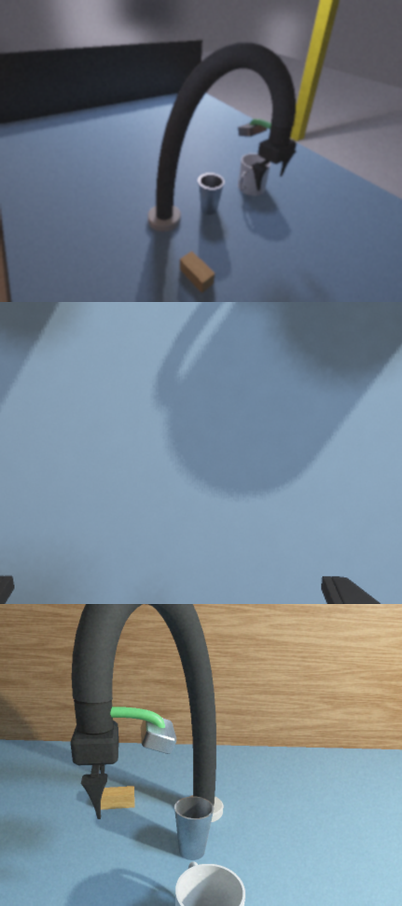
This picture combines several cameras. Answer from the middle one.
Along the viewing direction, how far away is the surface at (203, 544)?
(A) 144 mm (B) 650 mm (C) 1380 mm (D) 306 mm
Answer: (D)
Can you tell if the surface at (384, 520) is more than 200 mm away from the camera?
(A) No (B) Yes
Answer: (B)
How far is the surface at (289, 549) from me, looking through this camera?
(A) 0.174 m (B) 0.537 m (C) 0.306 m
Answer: (C)
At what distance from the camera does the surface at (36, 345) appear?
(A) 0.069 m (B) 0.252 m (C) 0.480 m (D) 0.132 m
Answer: (B)
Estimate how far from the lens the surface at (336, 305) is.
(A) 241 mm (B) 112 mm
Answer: (A)
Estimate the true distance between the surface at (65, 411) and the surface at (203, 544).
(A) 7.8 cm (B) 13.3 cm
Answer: (B)
